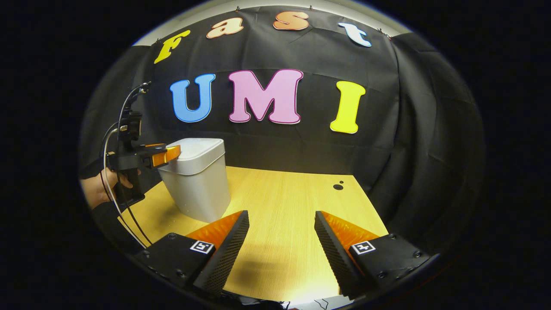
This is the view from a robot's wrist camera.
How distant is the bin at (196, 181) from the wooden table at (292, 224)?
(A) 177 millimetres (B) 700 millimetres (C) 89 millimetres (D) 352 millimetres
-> (D) 352 millimetres
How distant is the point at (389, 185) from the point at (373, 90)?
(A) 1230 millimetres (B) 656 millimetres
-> (B) 656 millimetres
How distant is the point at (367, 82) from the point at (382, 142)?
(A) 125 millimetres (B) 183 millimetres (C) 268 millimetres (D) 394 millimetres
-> (D) 394 millimetres
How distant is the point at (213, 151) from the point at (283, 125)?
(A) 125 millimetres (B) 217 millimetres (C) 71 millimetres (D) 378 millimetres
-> (D) 378 millimetres
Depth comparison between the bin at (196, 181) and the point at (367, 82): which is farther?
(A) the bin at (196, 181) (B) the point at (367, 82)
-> (B) the point at (367, 82)
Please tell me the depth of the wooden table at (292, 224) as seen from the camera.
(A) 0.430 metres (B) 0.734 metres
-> (A) 0.430 metres
